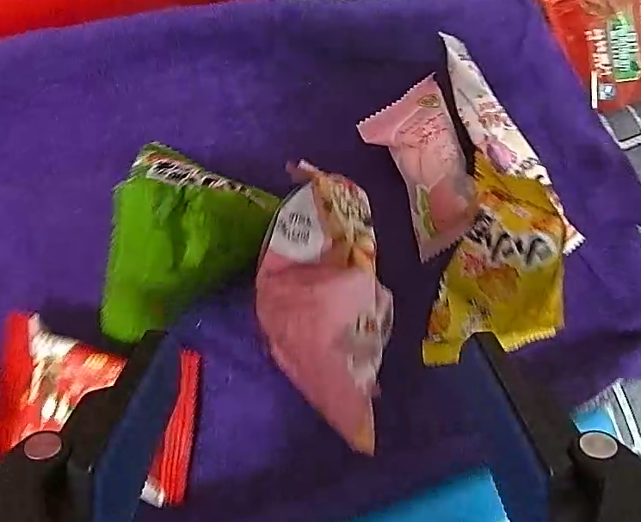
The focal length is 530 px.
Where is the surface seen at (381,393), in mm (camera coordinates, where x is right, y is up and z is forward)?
(24, -53, 208)

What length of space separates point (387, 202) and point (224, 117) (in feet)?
0.268

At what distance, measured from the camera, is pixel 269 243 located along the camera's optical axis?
168 mm

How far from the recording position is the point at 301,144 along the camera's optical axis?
0.758ft

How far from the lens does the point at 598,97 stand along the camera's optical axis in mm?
267

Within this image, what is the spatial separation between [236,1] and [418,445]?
8.04 inches

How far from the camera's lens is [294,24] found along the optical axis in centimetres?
22.3

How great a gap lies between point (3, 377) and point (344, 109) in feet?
0.606

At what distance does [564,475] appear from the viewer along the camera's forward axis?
0.072 metres

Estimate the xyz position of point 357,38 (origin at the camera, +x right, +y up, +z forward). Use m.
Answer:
(0.018, 0.106, 0.237)

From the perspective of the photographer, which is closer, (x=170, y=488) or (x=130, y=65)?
(x=170, y=488)

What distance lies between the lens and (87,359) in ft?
0.532

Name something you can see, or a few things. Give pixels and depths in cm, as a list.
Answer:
- red packet (53, 372): 15.8 cm
- pink panda packet (323, 295): 16.1 cm
- pale pink packet (423, 158): 21.8 cm
- green packet (175, 244): 15.6 cm
- purple towel (53, 122): 19.6 cm

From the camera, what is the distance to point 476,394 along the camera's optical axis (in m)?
0.105

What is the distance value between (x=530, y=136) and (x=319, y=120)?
11.4 centimetres

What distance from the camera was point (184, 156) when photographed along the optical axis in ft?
0.706

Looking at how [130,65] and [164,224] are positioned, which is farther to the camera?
[130,65]

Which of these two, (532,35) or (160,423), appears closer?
(160,423)
